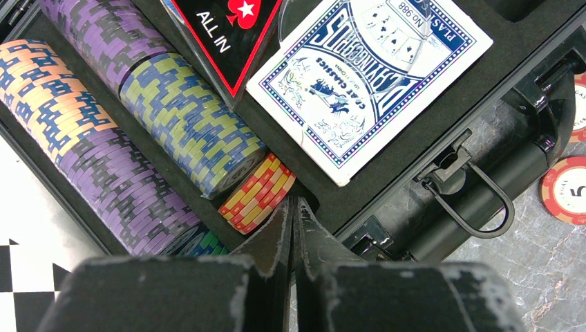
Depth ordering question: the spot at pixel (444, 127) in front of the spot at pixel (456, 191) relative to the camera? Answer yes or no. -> Yes.
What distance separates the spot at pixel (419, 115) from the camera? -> Approximately 13 centimetres.
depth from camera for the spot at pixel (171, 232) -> It's roughly 14 centimetres from the lens.
